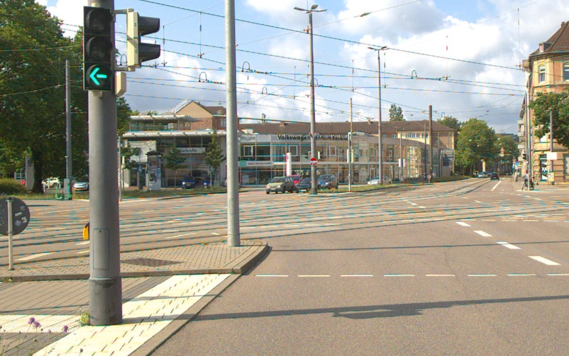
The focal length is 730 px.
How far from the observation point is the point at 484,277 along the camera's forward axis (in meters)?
11.4

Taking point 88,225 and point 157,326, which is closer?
point 157,326

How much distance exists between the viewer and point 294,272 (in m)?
12.1

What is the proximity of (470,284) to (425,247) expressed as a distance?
5.59 metres

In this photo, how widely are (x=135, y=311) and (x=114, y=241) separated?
404 inches

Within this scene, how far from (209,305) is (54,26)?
3091 inches

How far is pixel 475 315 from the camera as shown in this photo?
8.23m

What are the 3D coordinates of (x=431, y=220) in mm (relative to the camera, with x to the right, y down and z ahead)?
(4923, 1350, 24234)

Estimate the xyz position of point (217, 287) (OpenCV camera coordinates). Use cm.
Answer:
(-92, 144, 1018)

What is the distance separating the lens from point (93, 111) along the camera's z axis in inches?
2966

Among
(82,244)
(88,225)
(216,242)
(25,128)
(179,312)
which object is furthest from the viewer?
(25,128)

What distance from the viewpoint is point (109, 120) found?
3113 inches

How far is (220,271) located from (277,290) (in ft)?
6.68

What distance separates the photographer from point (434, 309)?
8739 millimetres

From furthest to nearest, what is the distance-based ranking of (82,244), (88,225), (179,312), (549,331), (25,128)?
(25,128), (88,225), (82,244), (179,312), (549,331)

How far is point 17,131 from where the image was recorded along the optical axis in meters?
67.2

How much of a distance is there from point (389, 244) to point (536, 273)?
16.7 ft

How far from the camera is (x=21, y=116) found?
227 ft

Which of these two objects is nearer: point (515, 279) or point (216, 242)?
point (515, 279)

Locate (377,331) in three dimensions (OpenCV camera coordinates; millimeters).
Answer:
(949, 1497, 7428)

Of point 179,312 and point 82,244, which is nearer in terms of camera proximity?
point 179,312

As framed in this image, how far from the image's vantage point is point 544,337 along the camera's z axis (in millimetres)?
7061

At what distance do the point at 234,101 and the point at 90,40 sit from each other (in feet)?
223
